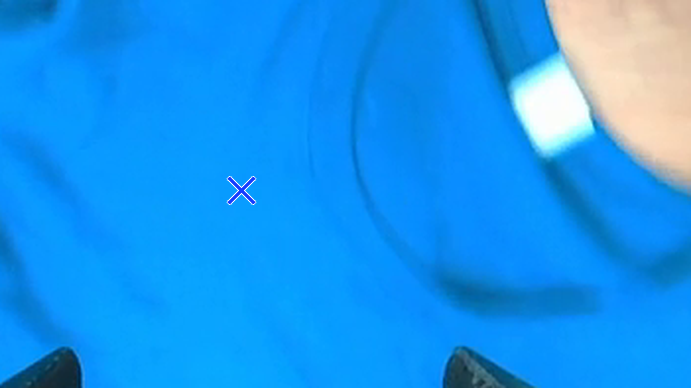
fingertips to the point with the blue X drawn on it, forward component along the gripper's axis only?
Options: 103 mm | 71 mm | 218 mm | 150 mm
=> 150 mm
